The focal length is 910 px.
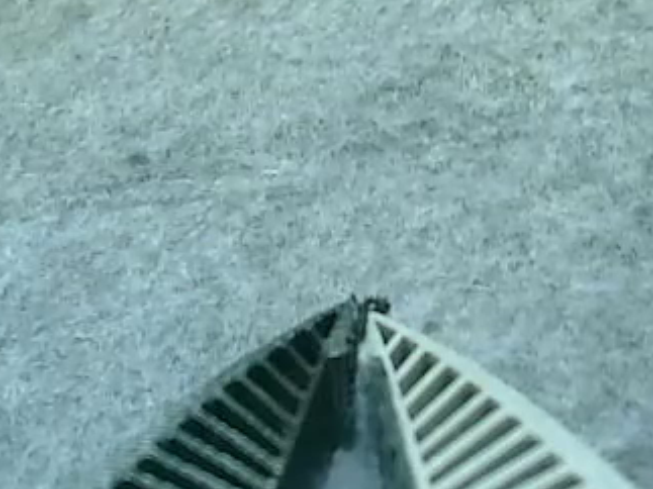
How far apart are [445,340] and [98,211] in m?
0.104

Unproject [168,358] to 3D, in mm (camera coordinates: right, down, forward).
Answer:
(-36, 26, 213)

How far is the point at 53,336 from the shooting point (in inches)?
9.08

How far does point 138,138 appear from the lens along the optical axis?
0.247 m

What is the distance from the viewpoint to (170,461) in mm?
97

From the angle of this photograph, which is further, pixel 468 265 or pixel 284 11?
pixel 284 11

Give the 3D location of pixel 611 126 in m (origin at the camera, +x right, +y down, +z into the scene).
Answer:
(0.061, -0.025, 0.190)

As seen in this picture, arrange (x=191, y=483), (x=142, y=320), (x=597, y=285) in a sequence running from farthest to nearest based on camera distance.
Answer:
(x=142, y=320) > (x=597, y=285) > (x=191, y=483)

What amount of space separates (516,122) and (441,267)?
3.7cm

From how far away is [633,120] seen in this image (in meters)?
0.189

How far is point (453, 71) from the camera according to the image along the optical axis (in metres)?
0.213

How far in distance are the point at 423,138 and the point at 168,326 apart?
2.90 inches

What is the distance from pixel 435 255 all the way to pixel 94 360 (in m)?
0.086

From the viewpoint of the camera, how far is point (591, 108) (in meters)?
0.194

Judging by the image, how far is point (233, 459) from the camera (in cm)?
9.7

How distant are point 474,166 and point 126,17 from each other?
12.5cm

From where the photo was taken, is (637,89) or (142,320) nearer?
(637,89)

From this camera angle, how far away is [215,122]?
0.237m

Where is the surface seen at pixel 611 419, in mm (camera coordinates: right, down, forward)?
(52, 32, 167)

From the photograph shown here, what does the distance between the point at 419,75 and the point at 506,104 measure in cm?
2.4

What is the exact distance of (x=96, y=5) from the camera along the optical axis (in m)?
0.279

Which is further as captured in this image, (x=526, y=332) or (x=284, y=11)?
(x=284, y=11)

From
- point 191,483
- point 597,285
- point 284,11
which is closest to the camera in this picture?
point 191,483
